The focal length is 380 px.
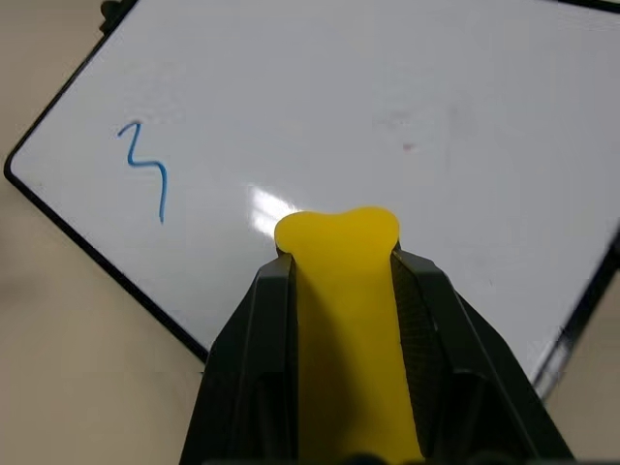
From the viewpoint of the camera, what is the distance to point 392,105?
0.550ft

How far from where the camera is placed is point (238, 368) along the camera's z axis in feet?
0.204

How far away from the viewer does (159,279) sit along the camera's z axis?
0.167m

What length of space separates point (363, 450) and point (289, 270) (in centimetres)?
4.1

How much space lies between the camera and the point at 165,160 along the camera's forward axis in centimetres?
18.9

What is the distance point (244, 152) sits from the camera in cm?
17.8

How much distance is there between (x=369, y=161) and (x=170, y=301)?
0.103 m

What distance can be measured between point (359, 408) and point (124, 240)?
0.460 ft

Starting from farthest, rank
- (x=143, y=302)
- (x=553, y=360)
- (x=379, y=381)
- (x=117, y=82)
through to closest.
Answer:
(x=117, y=82), (x=143, y=302), (x=553, y=360), (x=379, y=381)

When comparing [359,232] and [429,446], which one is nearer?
[429,446]

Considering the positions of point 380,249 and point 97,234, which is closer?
point 380,249

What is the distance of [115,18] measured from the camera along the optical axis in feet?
0.755

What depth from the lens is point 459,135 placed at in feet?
0.510

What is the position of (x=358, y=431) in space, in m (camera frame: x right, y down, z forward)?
(0.012, 0.043, 0.082)

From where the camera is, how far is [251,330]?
0.220 feet

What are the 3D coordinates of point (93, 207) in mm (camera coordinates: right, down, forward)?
(-106, -12, 191)

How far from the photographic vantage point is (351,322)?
0.299ft

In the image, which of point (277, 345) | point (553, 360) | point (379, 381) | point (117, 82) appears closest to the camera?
point (277, 345)

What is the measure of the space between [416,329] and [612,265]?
92 mm

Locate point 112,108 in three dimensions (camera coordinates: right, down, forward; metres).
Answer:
(-0.107, -0.069, 0.212)

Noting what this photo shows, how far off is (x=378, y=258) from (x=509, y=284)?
0.061 m

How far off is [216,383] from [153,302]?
0.377 ft

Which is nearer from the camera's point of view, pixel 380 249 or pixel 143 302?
pixel 380 249
